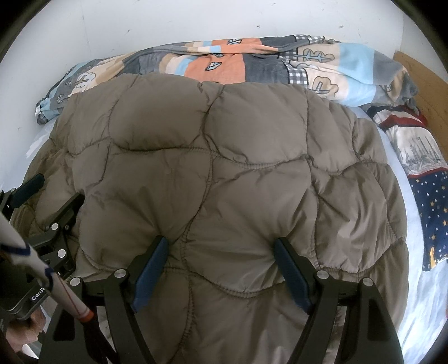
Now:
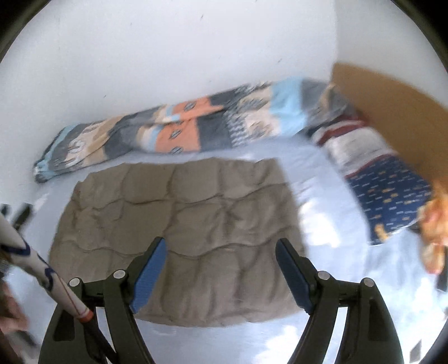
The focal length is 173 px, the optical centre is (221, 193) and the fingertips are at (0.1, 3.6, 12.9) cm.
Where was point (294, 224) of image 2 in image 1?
[404, 237]
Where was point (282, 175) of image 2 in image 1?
[383, 150]
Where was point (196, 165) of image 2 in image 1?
[266, 91]
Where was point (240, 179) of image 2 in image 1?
[340, 136]
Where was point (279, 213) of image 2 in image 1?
[389, 215]
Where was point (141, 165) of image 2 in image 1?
[156, 75]
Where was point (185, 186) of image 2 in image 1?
[241, 125]
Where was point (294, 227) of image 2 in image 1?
[404, 243]
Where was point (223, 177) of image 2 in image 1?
[314, 125]
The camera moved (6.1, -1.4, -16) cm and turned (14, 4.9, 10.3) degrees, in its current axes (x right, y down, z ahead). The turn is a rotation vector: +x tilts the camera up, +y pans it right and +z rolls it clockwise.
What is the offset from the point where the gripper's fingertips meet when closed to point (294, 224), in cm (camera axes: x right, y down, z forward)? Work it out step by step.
Same point in image 1: (404, 237)
Lens distortion: too large to triangulate
Depth by eye ~ 25.0 cm
Right of the camera ~ 11.5 cm
Down from the camera ~ 4.9 cm
From the fingertips = (right, down, depth) - fingertips = (11.5, 4.9, 25.0) - (0.1, 3.6, 12.9) = (11.4, 1.3, 12.1) cm
Between the fingers? no
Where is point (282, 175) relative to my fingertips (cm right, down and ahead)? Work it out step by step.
Same point in image 1: (383, 150)
Lens distortion: too large to triangulate
Depth by eye ~ 33.0 cm
Right of the camera ~ 12.3 cm
Down from the camera ~ -3.6 cm
From the fingertips = (right, down, depth) - fingertips = (12.3, -3.6, 33.0) - (0.1, 3.6, 12.9) = (12.2, -7.2, 20.1) cm
Between the fingers? no
